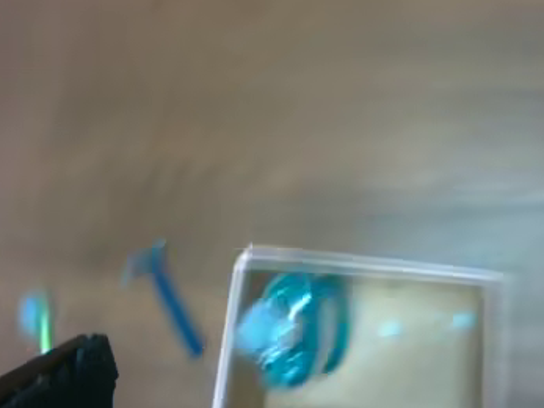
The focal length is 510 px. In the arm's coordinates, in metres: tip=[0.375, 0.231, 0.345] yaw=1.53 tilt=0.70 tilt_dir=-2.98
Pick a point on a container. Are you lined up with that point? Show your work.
Container: pixel (406, 405)
Spot straight below the gripper: (418, 322)
Gap right in the picture ≈ -0.011 m
Gap up in the picture ≈ -0.068 m
Picture right, in the arm's axes = (cos(yaw), sin(yaw)) = (cos(1.53), sin(1.53)) = (0.041, 0.999)
Picture up, in the arm's axes = (-sin(yaw), cos(yaw)) = (-0.999, 0.041)
Move = gap right · picture right + gap up · picture up = -0.011 · (0.041, 0.999) + (-0.068) · (-0.999, 0.041) = (0.067, -0.014) m
Target = tip + move = (0.375, 0.231) + (0.067, -0.014) = (0.442, 0.217) m
Distance to move = √(0.067² + (-0.014)²) = 0.068 m
Lined up (within 0.02 m)? 0.068 ≥ 0.02, so no
